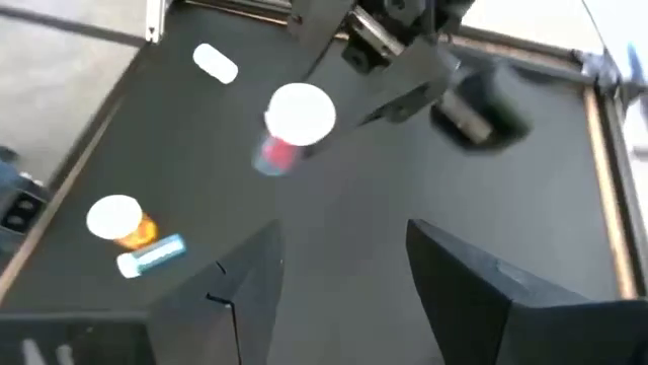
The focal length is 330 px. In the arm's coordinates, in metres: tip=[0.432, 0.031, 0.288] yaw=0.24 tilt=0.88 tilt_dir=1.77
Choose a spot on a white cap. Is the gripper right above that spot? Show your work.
White cap: pixel (300, 115)
Going straight down, the gripper lands at: (319, 330)
Gap right in the image ≈ -0.020 m
Gap up in the image ≈ 0.055 m
Image right, in the arm's axes = (cos(yaw), sin(yaw)) = (cos(0.24), sin(0.24)) = (0.971, 0.238)
Image up, in the arm's axes = (-sin(yaw), cos(yaw)) = (-0.238, 0.971)
Move = gap right * image right + gap up * image up = -0.020 * (0.971, 0.238) + 0.055 * (-0.238, 0.971) = (-0.033, 0.049) m
Target = tip + move = (0.432, 0.031) + (-0.033, 0.049) = (0.399, 0.080) m
Length of the move = sqrt((-0.033)^2 + 0.049^2) = 0.059 m
Lined up (within 0.02 m)? 0.059 >= 0.02, so no
